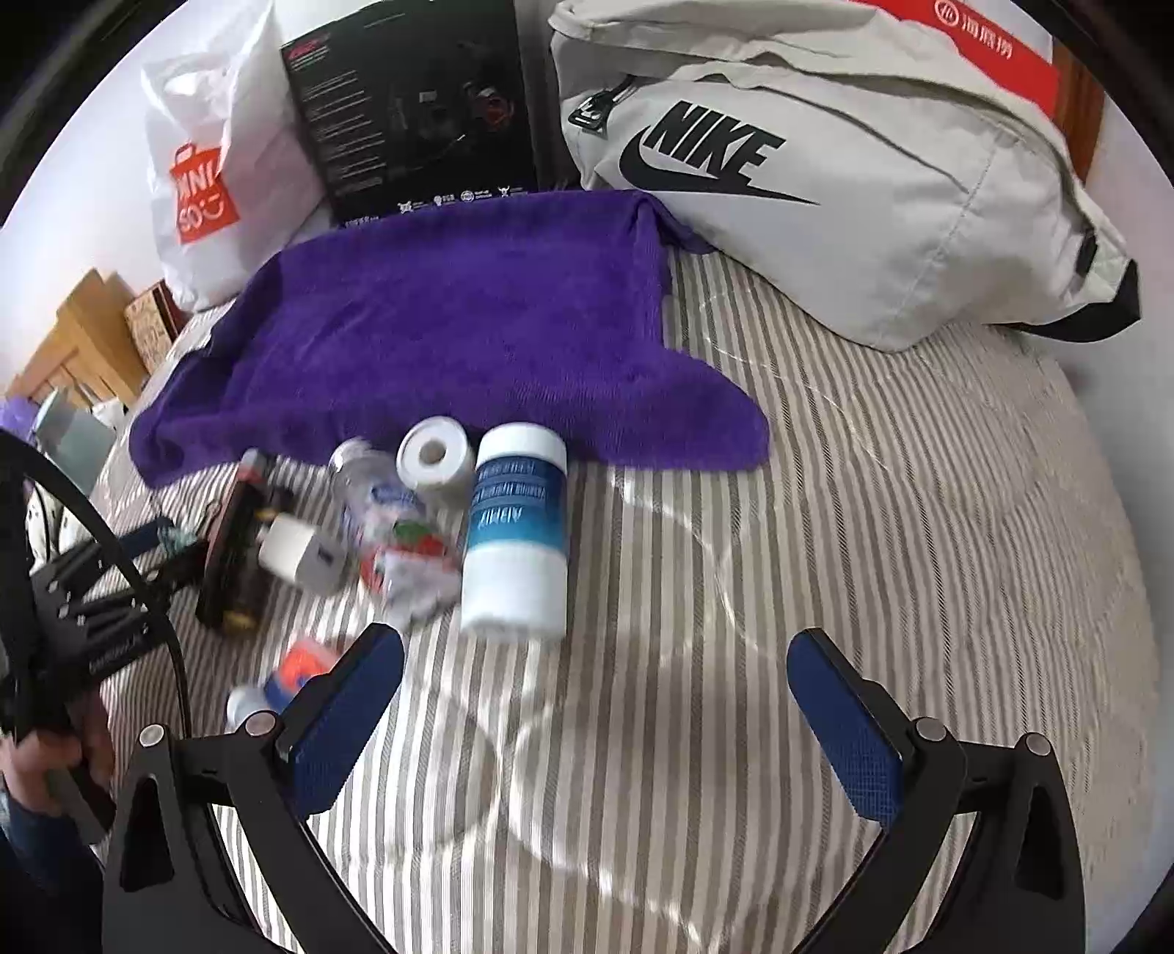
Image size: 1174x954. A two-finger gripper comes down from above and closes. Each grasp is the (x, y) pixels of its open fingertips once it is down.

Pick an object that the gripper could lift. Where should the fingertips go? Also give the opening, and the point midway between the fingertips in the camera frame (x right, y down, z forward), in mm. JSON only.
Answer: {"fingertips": [[301, 611], [318, 520]], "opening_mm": 45, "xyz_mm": [-129, 29, 172]}

